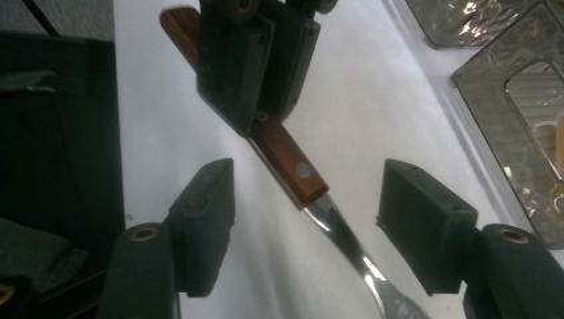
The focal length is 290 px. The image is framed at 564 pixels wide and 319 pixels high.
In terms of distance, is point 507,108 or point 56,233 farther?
point 507,108

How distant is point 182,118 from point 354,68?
0.131 meters

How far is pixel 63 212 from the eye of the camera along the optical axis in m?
0.186

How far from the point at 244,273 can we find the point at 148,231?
80 millimetres

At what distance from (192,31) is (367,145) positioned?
126 millimetres

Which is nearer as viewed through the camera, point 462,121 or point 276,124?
point 276,124

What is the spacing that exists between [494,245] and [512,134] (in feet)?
0.630

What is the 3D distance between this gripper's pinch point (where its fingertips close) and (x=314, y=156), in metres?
0.063

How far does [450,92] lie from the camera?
0.781ft

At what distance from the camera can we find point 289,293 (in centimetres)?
13.8

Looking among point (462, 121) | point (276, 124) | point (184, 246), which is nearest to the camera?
point (184, 246)

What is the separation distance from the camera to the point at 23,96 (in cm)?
21.5

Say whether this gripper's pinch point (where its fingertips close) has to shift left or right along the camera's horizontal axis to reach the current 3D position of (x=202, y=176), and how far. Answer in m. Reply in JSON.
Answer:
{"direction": "left", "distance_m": 0.033}

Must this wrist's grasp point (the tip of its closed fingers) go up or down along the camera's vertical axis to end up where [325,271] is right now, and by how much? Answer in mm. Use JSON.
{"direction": "down", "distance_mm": 51}

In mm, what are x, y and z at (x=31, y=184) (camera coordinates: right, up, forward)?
(-163, -16, 187)

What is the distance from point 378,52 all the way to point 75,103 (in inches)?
9.65

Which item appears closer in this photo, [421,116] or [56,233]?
[56,233]

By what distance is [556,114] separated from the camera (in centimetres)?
17.9

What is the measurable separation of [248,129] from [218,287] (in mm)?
76

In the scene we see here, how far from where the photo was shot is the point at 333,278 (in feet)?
0.484

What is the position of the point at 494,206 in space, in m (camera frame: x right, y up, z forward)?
(0.149, -0.033, 0.201)

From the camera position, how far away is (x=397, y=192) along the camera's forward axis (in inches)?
3.32

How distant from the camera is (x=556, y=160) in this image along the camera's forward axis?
182mm

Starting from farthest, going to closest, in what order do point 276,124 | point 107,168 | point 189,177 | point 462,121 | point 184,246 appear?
point 462,121
point 107,168
point 189,177
point 276,124
point 184,246

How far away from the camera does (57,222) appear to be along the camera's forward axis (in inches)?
7.20

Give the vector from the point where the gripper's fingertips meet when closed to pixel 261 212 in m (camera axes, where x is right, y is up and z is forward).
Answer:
(-0.019, -0.021, 0.038)

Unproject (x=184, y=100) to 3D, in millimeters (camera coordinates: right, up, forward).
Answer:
(-55, 34, 164)
